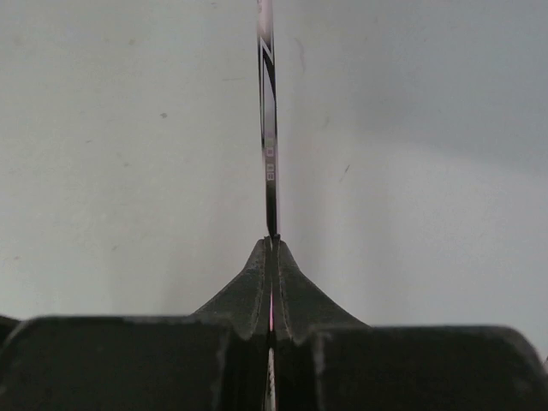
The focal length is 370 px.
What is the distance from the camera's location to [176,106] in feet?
0.750

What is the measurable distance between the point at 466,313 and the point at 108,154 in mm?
262

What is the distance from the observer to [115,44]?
0.728 ft

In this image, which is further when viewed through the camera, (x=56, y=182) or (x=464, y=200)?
(x=56, y=182)

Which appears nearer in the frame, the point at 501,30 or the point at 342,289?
the point at 501,30

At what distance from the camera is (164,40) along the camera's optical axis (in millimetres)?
218

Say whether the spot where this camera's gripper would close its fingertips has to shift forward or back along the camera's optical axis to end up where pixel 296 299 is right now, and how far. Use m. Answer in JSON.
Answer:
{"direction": "back", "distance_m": 0.062}

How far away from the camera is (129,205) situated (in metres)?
0.252

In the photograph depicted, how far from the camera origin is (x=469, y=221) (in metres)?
0.228

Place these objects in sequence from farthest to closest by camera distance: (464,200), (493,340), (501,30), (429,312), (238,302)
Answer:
(429,312) → (464,200) → (501,30) → (238,302) → (493,340)

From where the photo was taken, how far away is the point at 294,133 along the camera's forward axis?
0.225 meters

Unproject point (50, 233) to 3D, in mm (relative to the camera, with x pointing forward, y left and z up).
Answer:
(266, 162, -20)

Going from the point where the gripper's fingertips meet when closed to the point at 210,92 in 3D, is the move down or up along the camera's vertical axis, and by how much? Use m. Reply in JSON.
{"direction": "up", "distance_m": 0.086}

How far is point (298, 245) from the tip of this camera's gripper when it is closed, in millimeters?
99

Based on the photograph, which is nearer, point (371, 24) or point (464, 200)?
point (371, 24)

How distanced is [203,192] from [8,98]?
142 millimetres

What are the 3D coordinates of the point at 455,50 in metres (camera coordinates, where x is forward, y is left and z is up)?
(0.201, -0.100, 0.085)

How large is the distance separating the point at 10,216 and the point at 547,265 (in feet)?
1.207

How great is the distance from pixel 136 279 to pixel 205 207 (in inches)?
3.14

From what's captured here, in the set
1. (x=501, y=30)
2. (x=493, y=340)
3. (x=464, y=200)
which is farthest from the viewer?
(x=464, y=200)

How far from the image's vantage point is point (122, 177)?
247mm

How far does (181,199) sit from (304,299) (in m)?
0.175

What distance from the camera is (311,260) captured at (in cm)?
24.9

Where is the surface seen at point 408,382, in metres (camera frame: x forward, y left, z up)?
(0.030, -0.011, -0.015)

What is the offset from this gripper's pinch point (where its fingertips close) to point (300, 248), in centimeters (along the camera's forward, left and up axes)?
(9.8, -1.8, -1.2)

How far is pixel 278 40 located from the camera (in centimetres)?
21.0

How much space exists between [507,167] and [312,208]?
11.8 centimetres
